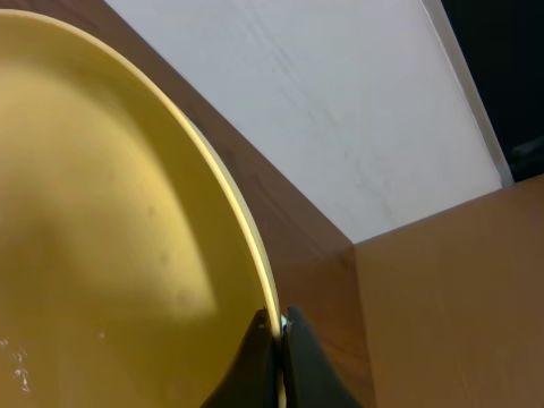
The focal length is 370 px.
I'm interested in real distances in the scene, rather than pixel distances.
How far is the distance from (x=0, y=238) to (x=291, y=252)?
1.822 ft

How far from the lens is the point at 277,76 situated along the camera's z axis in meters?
0.60

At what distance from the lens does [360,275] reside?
2.822 ft

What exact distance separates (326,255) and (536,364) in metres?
0.39

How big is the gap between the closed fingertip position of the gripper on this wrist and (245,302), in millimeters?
14

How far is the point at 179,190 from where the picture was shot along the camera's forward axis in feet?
0.36

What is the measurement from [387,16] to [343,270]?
1.682ft

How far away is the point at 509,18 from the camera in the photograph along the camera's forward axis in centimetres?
53.4

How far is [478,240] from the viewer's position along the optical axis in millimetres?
734

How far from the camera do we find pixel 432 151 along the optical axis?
0.71 meters

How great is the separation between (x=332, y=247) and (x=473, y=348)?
1.055 feet

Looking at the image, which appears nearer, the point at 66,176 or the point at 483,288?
the point at 66,176

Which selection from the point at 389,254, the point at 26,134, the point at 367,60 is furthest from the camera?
the point at 389,254

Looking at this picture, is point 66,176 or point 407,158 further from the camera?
point 407,158

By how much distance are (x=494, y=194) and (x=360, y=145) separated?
315mm

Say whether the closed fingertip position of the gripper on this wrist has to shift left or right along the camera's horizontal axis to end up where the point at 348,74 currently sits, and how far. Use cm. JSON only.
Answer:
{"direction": "right", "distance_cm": 12.5}

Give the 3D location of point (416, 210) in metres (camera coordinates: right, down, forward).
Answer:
(0.325, 0.014, 0.829)

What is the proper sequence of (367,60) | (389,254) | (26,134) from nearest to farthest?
1. (26,134)
2. (367,60)
3. (389,254)

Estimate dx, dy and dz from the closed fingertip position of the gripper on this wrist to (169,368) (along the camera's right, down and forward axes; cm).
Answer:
(-3.4, 2.1, 2.9)

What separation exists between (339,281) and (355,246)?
0.17m

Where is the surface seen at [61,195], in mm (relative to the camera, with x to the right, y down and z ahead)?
(-71, -3, 123)

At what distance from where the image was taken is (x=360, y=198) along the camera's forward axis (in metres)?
0.82

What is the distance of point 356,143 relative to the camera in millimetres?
703

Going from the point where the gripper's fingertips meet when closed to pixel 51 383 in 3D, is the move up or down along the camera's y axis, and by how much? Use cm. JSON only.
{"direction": "down", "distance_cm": 3.6}

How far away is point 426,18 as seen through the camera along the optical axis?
53.4cm

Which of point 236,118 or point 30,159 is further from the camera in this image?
point 236,118

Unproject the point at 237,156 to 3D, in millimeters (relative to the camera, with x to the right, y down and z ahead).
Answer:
(-61, -83, 648)
